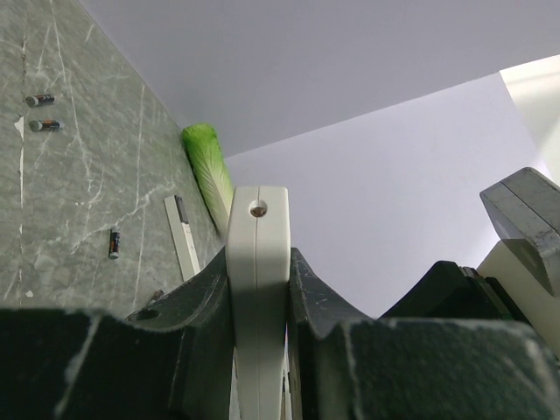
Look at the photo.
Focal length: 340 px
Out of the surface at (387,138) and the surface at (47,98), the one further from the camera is the surface at (387,138).
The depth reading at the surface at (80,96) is 44.4 cm.
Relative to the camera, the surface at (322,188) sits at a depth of 94.1 cm.
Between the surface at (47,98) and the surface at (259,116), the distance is 58.6 cm.
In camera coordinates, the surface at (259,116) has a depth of 90.1 cm.
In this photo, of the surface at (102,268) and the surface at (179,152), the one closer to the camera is the surface at (102,268).
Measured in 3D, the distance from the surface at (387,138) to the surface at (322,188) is 23.3 cm.
